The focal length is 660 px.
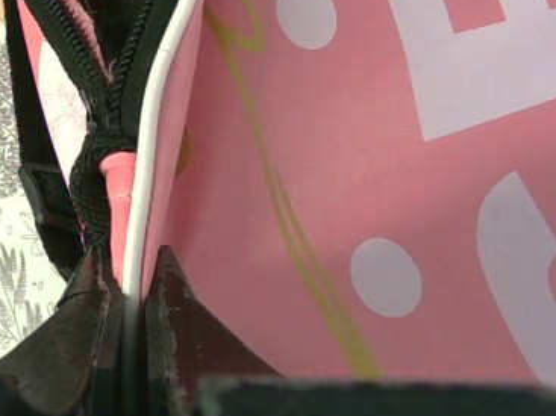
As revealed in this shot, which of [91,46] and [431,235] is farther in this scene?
[431,235]

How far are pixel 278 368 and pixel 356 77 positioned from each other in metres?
0.082

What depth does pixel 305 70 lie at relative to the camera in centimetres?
17.7

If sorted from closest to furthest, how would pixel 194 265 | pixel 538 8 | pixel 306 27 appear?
pixel 194 265 < pixel 306 27 < pixel 538 8

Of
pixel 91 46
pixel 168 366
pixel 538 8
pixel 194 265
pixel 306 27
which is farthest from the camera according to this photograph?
pixel 538 8

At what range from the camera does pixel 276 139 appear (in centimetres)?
16.9

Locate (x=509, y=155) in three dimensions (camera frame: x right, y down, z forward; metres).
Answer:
(0.066, -0.016, 0.210)

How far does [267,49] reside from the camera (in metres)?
0.171

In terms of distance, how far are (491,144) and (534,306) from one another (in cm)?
4.7

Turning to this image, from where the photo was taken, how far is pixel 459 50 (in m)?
0.208

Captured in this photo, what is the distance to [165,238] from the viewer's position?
14.3 centimetres

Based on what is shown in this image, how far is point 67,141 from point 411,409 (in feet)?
0.370

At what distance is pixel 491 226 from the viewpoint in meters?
0.202

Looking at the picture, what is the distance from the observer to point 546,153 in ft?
0.716

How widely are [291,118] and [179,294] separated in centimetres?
7.4

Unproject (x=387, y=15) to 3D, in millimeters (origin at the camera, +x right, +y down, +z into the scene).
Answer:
(30, -55, 196)

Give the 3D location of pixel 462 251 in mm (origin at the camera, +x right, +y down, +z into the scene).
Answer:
(49, 12, 194)

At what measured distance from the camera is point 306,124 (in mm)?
175

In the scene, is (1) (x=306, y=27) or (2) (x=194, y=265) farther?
(1) (x=306, y=27)

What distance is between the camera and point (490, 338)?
0.192 m

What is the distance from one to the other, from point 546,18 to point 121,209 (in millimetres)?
172

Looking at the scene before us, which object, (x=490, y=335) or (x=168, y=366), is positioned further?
(x=490, y=335)

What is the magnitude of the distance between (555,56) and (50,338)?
0.195 meters
